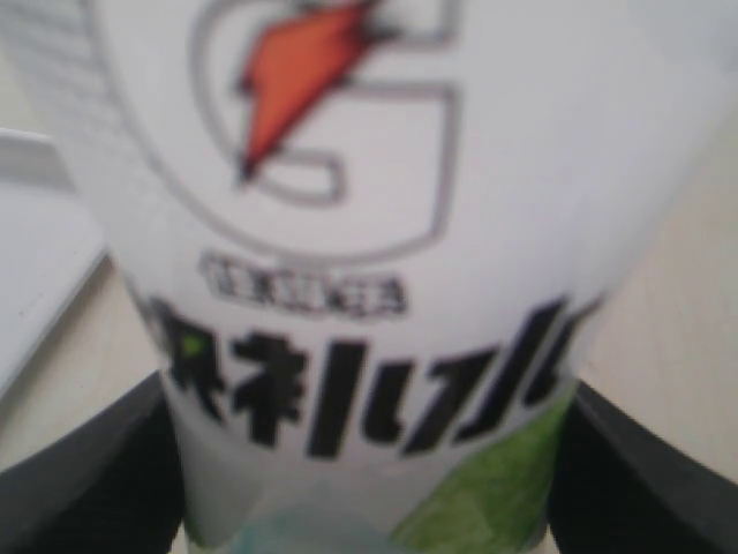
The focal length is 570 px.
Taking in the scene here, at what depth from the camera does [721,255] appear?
19.6 centimetres

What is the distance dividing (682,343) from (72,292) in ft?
0.608

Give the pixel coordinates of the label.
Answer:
[369, 231]

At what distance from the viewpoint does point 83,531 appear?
6.5 cm

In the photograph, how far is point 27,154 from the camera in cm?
22.3

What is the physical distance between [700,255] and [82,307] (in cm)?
20.4

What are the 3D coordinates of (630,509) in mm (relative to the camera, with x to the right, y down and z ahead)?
(32, 32, 70)

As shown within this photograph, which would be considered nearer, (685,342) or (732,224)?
(685,342)

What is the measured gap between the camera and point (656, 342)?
0.172 metres

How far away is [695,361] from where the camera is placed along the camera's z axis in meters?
0.167

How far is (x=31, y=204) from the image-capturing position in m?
0.210

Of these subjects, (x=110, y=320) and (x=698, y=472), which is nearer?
(x=698, y=472)

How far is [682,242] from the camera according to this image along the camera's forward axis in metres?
0.201

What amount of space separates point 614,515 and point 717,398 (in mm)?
107

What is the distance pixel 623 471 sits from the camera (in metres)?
0.071

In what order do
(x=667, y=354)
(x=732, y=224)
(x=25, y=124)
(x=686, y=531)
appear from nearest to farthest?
(x=686, y=531) → (x=667, y=354) → (x=732, y=224) → (x=25, y=124)

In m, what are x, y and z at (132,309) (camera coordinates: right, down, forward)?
(-0.073, 0.018, 0.177)
